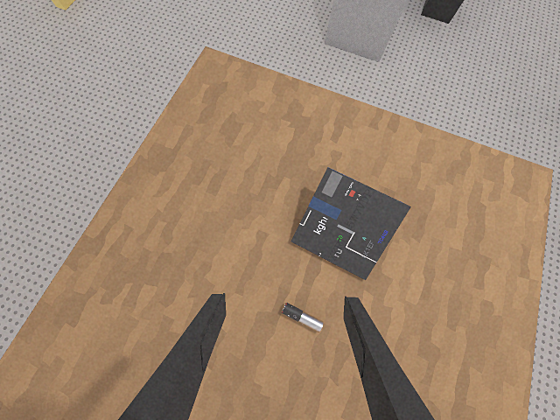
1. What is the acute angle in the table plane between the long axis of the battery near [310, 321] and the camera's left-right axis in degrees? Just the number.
26
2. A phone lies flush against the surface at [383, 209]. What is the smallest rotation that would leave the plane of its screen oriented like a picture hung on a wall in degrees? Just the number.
57
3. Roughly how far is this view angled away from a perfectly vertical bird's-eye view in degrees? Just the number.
18
